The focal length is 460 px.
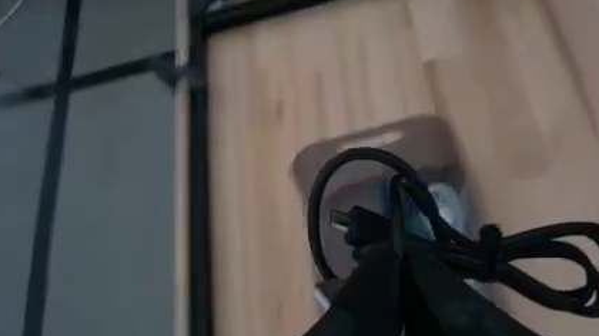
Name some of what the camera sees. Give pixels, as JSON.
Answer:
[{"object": "black USB-C cable", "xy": [502, 248]}]

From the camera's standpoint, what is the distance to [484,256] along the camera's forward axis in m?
0.139

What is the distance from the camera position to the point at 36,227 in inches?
68.86

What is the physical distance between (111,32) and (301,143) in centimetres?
181.6

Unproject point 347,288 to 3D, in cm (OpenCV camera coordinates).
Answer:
(0.8, 2.1, 8.0)

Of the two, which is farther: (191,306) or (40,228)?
(40,228)

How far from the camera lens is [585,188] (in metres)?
0.385

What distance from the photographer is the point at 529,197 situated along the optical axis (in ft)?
1.308

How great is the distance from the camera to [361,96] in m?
0.499

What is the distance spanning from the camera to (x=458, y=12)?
50.2 cm

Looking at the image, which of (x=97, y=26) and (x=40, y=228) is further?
(x=97, y=26)

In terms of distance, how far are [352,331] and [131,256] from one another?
162.0cm

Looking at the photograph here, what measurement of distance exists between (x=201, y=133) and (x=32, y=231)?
1.489 m

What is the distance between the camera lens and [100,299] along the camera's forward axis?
5.049ft

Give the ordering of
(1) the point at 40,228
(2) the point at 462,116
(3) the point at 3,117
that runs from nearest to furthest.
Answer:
(2) the point at 462,116 < (1) the point at 40,228 < (3) the point at 3,117

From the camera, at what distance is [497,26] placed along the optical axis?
18.85 inches

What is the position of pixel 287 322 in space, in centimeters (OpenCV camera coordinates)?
(-1.0, 14.4, 42.9)

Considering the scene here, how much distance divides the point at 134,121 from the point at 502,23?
1.559 m
